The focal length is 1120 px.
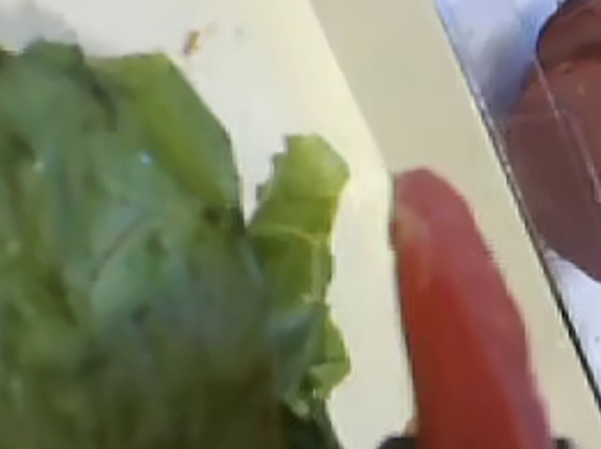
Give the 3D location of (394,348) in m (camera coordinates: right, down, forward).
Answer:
(0.020, 0.027, 0.245)

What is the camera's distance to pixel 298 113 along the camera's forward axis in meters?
0.230

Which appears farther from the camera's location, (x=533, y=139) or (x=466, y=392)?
(x=533, y=139)

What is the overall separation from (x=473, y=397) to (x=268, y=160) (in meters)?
0.134

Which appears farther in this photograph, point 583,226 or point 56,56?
point 583,226

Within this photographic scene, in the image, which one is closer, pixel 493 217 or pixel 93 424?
pixel 93 424

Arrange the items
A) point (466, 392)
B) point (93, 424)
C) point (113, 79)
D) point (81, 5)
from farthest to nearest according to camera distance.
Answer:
point (81, 5) > point (113, 79) > point (93, 424) > point (466, 392)

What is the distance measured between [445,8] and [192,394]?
104 mm

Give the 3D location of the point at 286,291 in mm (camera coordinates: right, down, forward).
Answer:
(-2, 10, 173)

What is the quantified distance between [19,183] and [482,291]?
0.072 metres

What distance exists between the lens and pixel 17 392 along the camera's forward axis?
14.5 centimetres

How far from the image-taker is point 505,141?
24.1 cm

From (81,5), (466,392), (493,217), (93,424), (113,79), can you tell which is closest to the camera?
(466,392)

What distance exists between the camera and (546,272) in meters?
0.245

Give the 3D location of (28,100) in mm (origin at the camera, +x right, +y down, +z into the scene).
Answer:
(-34, -16, 152)

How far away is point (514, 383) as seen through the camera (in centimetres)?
9.5

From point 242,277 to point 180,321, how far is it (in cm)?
1.4

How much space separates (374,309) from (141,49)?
0.243 feet

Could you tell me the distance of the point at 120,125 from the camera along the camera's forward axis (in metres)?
0.163

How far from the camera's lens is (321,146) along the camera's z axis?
7.31 inches

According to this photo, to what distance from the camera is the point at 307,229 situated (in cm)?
18.0

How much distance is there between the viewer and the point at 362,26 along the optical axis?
0.231m
